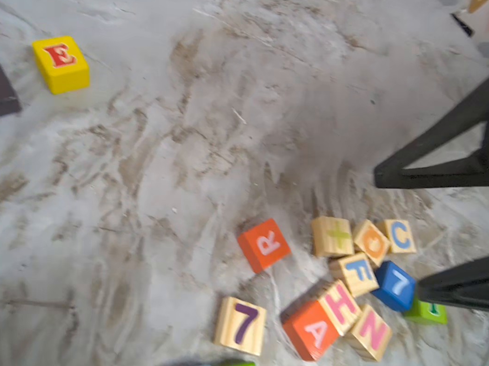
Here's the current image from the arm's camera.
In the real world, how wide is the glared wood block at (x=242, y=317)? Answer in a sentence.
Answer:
It measures about 0.033 m.
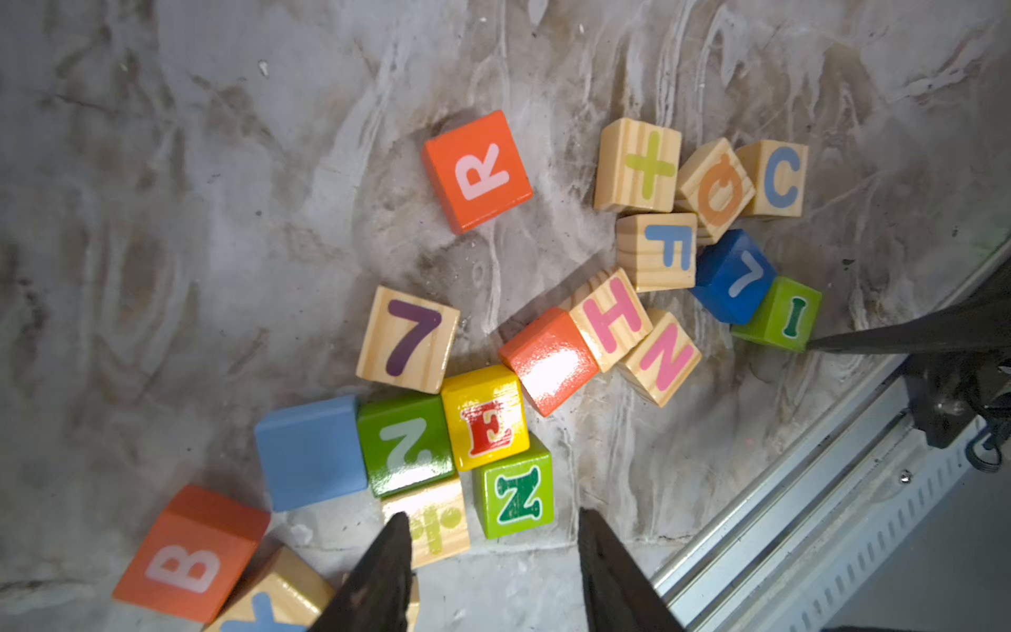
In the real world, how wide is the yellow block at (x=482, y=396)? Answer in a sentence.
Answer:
It measures about 0.029 m.
